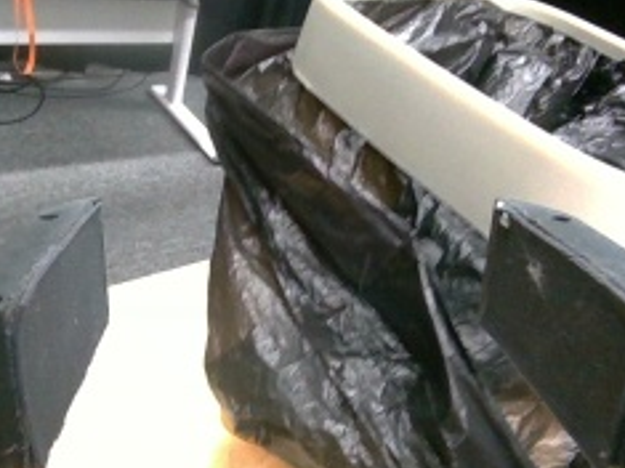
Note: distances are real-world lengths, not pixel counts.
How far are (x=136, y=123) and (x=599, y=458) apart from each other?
1.933 metres

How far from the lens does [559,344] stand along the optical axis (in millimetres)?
86

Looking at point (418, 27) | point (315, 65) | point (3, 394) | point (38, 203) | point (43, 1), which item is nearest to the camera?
point (3, 394)

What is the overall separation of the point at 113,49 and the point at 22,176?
2.568 ft

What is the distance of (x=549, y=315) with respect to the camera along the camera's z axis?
3.47 inches

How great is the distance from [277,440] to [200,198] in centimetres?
151.8

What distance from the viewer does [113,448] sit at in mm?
370

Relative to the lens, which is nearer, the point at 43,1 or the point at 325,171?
the point at 325,171

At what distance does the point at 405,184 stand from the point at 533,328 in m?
0.109

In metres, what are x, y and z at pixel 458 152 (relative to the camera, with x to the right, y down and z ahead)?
(0.043, -0.025, 0.180)

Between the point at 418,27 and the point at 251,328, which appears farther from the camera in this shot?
the point at 418,27

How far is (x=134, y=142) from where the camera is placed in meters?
1.776

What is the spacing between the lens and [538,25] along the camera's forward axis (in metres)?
0.316

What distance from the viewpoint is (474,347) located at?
0.572ft

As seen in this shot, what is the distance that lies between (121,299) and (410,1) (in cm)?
33.1

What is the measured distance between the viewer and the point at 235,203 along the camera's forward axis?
0.217 m

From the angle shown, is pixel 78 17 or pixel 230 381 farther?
pixel 78 17

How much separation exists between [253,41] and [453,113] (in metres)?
0.111

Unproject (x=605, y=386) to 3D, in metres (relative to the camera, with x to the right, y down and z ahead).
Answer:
(0.036, 0.019, 0.078)

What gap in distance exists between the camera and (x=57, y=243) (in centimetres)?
8.0

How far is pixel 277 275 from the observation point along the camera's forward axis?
0.195m

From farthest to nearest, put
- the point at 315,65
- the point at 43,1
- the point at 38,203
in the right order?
1. the point at 43,1
2. the point at 38,203
3. the point at 315,65

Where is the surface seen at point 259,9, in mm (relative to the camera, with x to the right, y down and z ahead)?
(-214, -899, 2258)
